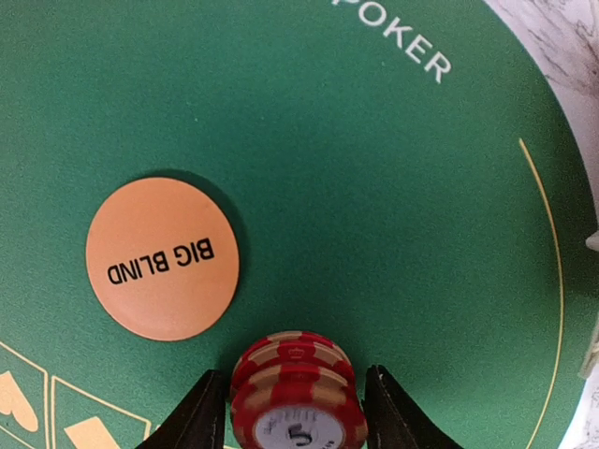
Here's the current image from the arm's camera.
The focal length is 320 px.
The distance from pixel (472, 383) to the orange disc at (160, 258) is 12.2 cm.
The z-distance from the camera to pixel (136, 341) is 9.2 cm.
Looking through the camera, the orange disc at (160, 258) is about 8.9 cm away.
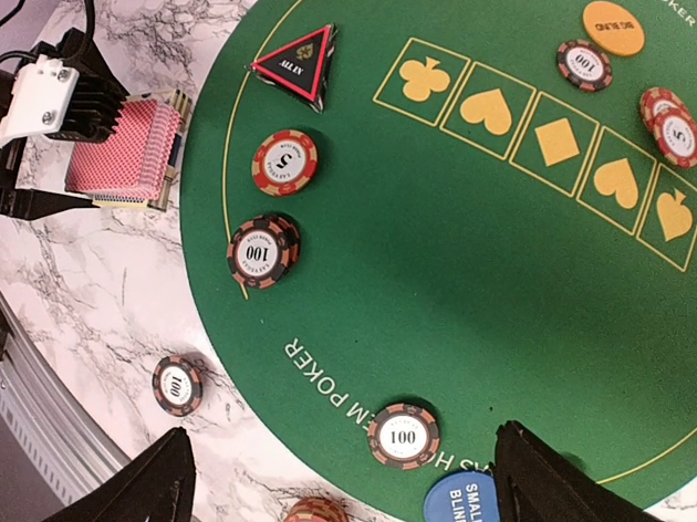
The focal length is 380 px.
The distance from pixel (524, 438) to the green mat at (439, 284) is 12.7 cm.
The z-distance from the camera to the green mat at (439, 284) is 20.4 cm.
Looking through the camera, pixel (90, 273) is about 26.5 cm away.
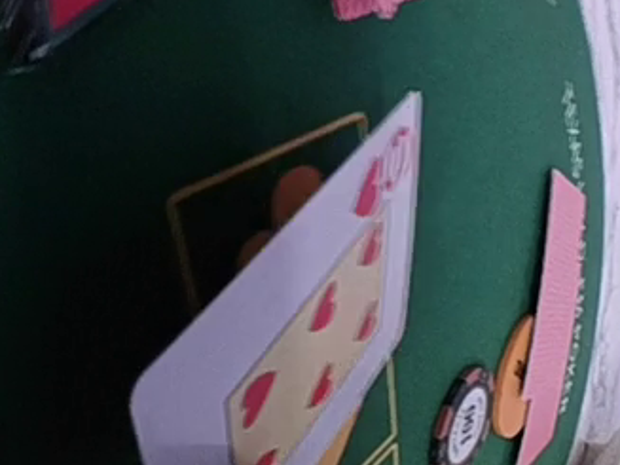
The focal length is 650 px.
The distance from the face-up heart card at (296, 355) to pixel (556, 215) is 17.9 cm.
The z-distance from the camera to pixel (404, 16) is 15.0 cm.
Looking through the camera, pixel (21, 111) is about 8.0 cm away.
